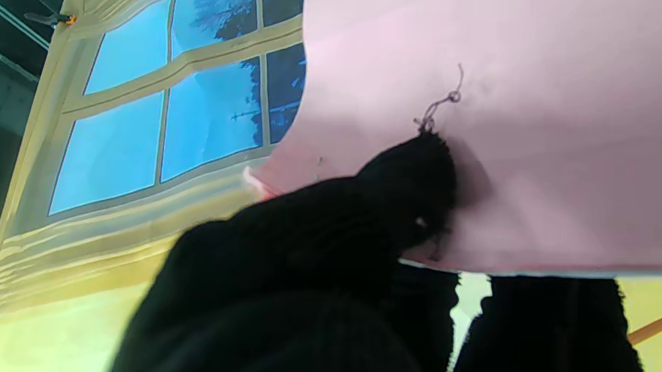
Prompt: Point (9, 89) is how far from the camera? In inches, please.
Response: 109.0 in

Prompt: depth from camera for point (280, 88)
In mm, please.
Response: 703 mm

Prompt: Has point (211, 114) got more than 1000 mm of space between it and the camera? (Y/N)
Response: N

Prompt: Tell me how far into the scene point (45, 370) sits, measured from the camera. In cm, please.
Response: 59.7 cm

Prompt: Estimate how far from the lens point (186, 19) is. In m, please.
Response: 0.890 m

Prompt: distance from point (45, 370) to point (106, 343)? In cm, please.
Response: 9.7 cm

